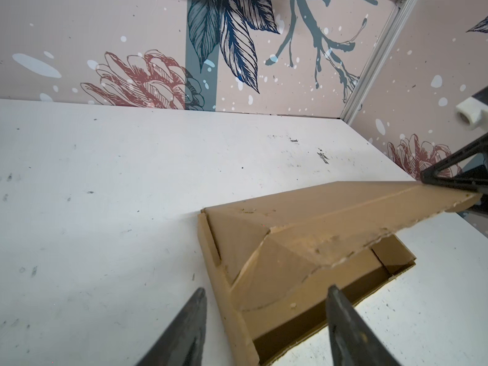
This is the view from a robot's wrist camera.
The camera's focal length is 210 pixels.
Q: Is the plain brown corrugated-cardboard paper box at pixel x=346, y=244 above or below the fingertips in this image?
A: Above
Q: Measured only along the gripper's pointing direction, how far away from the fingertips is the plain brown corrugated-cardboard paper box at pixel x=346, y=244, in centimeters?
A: Approx. 2.8 centimeters
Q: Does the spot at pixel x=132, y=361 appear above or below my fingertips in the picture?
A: Below
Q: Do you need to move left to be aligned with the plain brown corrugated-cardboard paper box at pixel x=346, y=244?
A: Nope
